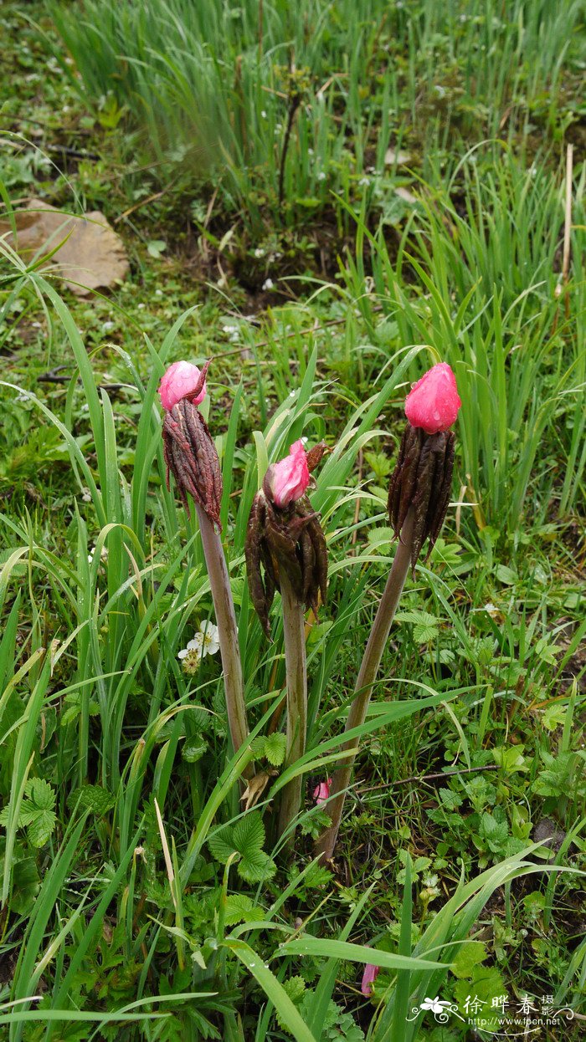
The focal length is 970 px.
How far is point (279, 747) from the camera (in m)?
0.658
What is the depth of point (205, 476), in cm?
55.2
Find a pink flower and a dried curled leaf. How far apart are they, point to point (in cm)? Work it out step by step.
Pink flower: at (434, 400), depth ≈ 51.8 cm
Dried curled leaf: at (421, 485), depth ≈ 54.1 cm
Gap in the image plane ≈ 4.4 cm
Depth gap = 54.1 - 51.8 = 2.3 cm
Distance = √(gap in the image plane² + depth gap²) = √(4.4² + 2.3²) = 5.0 cm
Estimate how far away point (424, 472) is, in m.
0.538
